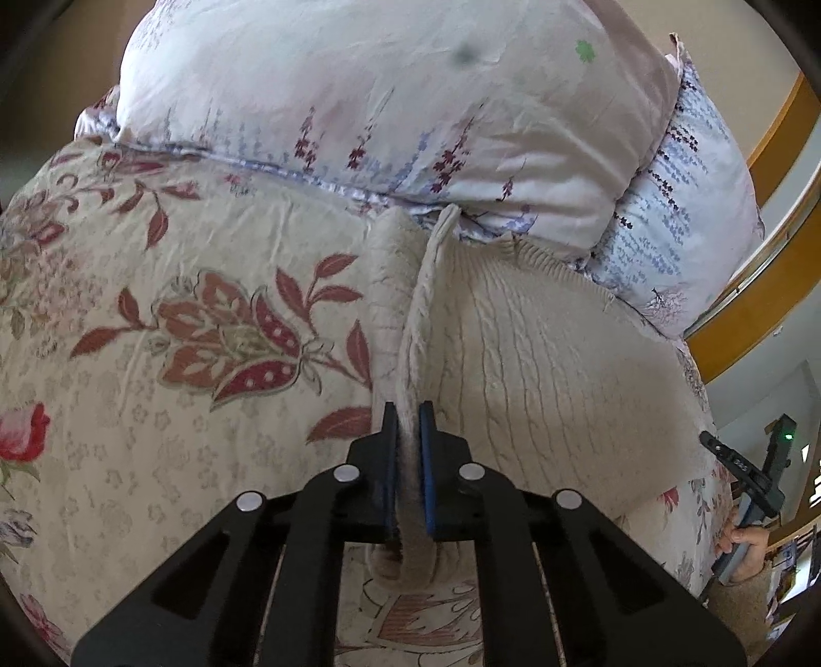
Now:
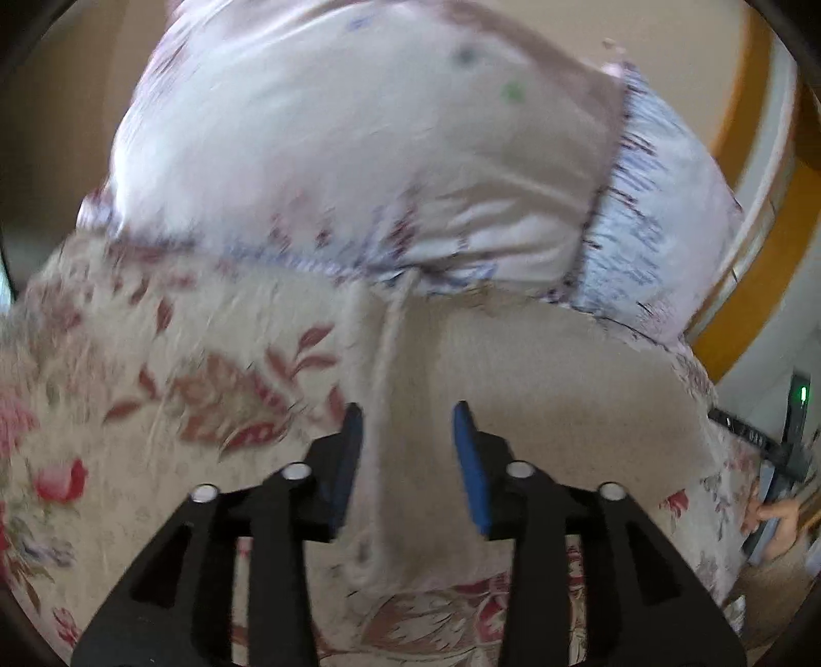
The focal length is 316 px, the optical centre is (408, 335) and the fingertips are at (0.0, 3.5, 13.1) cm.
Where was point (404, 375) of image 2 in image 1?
[438, 323]
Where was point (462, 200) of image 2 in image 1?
[515, 144]
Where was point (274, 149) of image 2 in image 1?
[315, 51]
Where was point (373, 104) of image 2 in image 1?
[437, 23]
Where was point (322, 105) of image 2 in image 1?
[380, 15]
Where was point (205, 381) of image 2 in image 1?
[199, 308]
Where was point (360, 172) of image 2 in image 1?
[413, 91]
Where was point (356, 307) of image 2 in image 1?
[390, 236]
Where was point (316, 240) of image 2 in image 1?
[349, 157]
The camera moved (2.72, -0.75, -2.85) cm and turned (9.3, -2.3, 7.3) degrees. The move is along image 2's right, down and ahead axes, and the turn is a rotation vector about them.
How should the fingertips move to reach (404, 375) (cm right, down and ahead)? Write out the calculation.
In image 1: (438, 323)
Lens distortion: small
Without the rotation = (438, 323) rotated by (-9.3, 2.3, -7.3) degrees = (453, 370)
Disparity in x = 453 - 404 = 49 px
Pixels from centre = 453 - 408 = 45 px
Depth = (focal length * move right - pixels from centre * move ahead) / disparity = (316 * 2.72 - 45 * (-2.85)) / 49 = (859.52 - (-128.25)) / 49 = 987.77 / 49 = 20.2 cm
Right of the camera = (x - centre x) * depth / focal length = (404 - 408) * 20.2 / 316 = -0.3 cm
Down from the camera = (y - centre y) * depth / focal length = (375 - 335) * 20.2 / 316 = 2.6 cm
Offset = (right, down, depth) - fingertips = (-0.3, 2.6, 20.2) - (0.0, 3.5, 13.1) = (-0.3, -0.9, 7.1) cm
Between the fingers? no
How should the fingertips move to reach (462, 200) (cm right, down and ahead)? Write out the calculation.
In image 1: (515, 144)
Lens distortion: too large to triangulate
Depth by eye ~ 24.2 cm
Right of the camera ~ 4.5 cm
Down from the camera ~ -11.2 cm
Offset = (right, down, depth) - fingertips = (4.5, -11.2, 24.2) - (0.0, 3.5, 13.1) = (4.5, -14.7, 11.1) cm
Between the fingers? no
